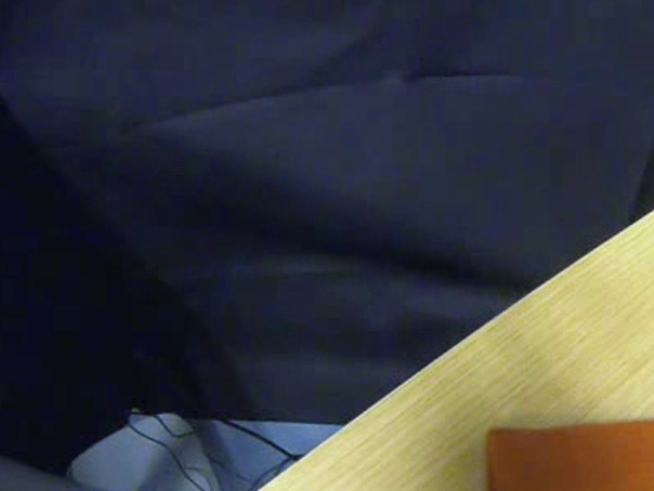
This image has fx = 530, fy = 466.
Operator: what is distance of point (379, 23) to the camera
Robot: 18.2 in
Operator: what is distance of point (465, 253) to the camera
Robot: 30.1 in
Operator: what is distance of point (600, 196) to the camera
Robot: 24.4 in
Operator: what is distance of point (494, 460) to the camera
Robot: 5.2 in
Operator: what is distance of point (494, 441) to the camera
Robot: 5.4 in
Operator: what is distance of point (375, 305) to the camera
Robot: 35.7 in
